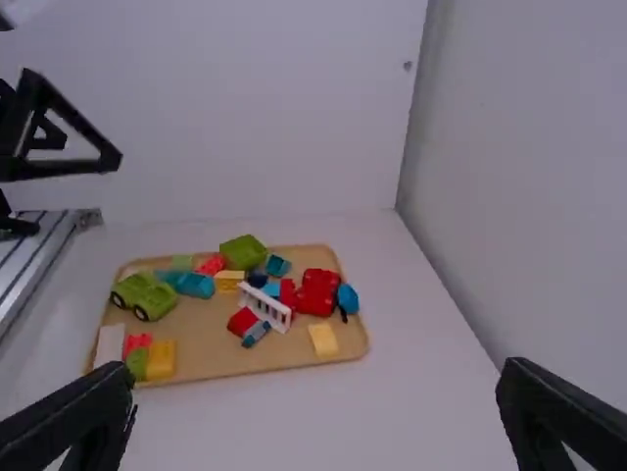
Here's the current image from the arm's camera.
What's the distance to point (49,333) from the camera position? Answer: 21.6 in
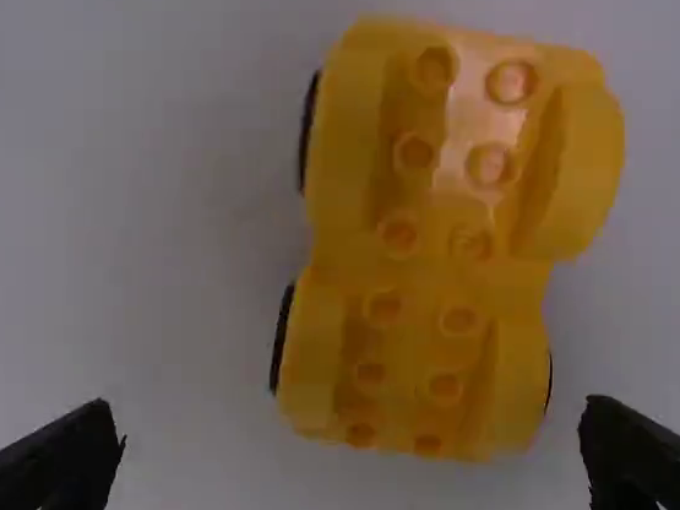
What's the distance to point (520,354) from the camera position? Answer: 3.8 in
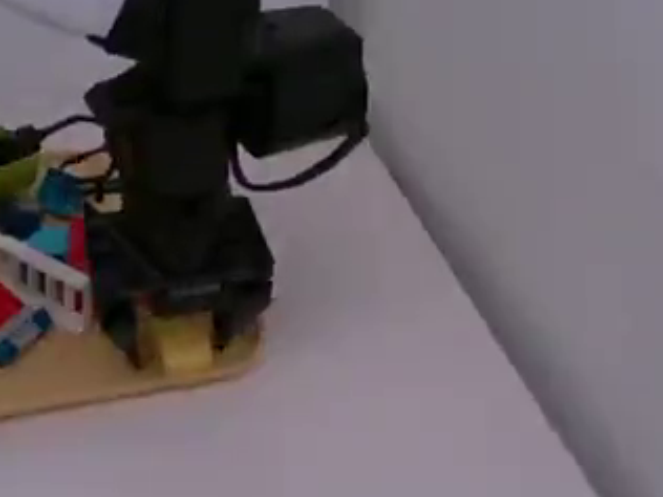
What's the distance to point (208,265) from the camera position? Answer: 18.4 in
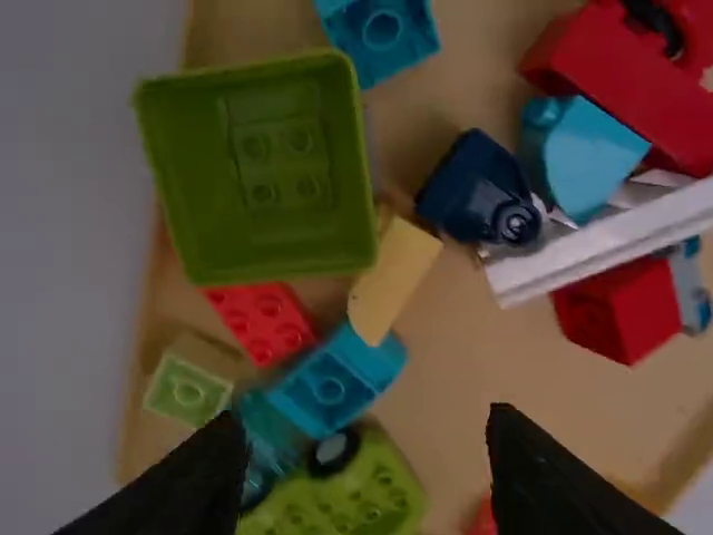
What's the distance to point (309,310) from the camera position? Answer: 7.6 in
